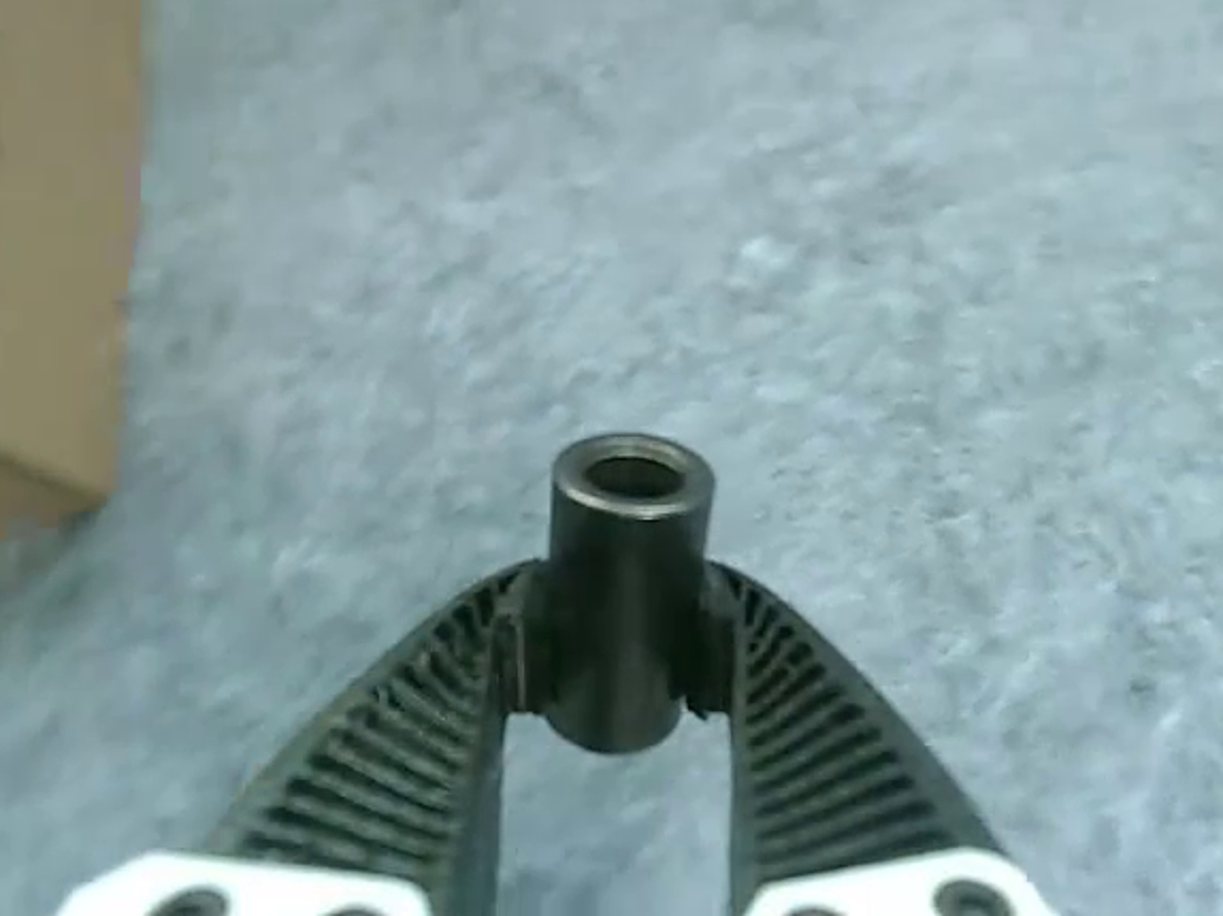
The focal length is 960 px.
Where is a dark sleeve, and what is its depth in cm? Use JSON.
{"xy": [627, 584], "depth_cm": 10.8}
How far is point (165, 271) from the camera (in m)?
0.216
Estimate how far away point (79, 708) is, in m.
0.180
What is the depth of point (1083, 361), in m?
0.172
